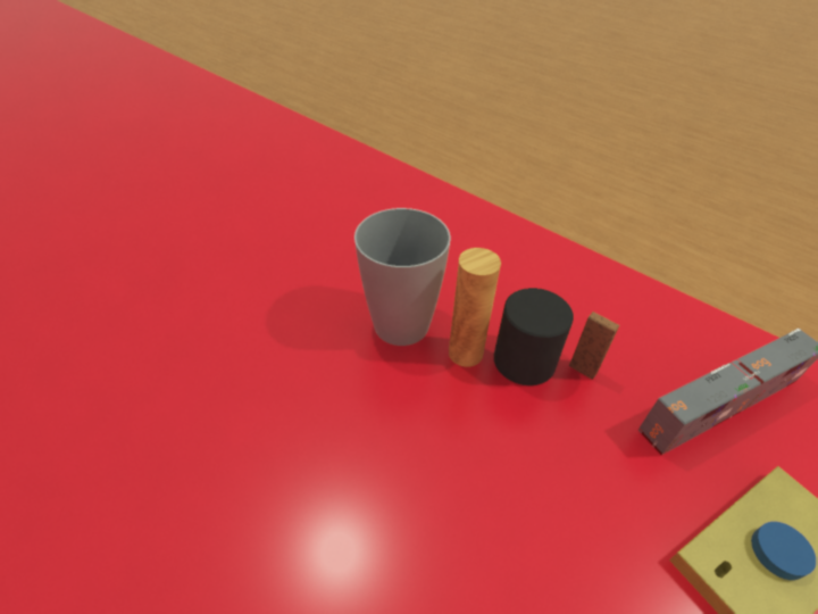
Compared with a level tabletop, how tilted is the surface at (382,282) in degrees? 86 degrees
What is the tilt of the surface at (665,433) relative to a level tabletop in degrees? 90 degrees
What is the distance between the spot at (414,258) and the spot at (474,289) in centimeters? 8 cm
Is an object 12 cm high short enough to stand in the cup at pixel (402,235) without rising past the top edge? no
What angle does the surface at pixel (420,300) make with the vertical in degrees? 6 degrees
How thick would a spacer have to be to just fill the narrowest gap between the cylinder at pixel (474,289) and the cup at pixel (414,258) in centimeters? 1 cm
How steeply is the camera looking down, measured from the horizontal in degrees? 46 degrees
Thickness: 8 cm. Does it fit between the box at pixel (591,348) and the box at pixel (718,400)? no
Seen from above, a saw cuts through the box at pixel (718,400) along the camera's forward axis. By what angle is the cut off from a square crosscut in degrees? 26 degrees
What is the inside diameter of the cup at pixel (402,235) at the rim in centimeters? 6 cm
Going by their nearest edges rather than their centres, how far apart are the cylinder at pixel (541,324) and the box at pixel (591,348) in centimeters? 1 cm
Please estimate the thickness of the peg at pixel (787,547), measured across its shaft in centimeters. 3 cm
